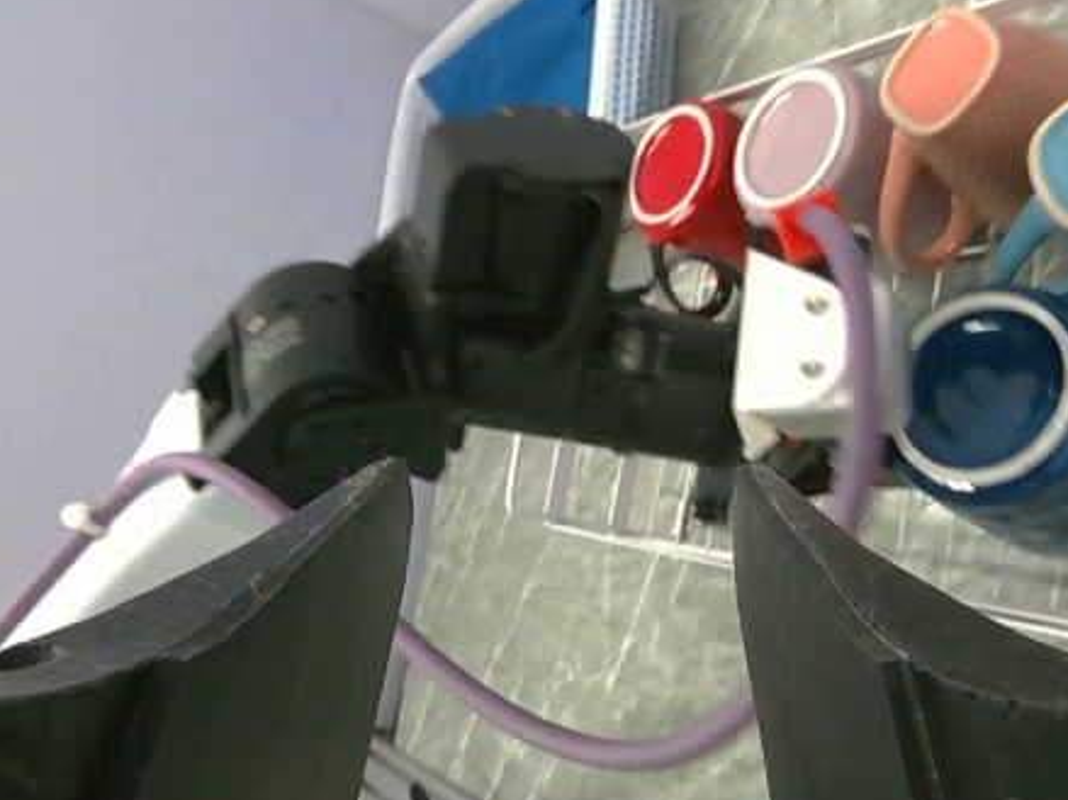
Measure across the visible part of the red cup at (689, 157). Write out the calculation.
True size: about 8.3 cm
Opposite edges: (689, 103), (689, 251)
Size in pixels = 251 - 103 = 148 px
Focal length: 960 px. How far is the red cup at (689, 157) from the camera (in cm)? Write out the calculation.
Depth = focal length * true size / size in pixels = 960 * 8.3 / 148 = 53.8 cm
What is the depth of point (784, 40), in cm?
68.7
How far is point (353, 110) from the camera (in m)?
0.975
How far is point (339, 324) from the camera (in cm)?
32.5
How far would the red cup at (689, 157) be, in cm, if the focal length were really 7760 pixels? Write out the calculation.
Depth = focal length * true size / size in pixels = 7760 * 8.3 / 148 = 435.2 cm
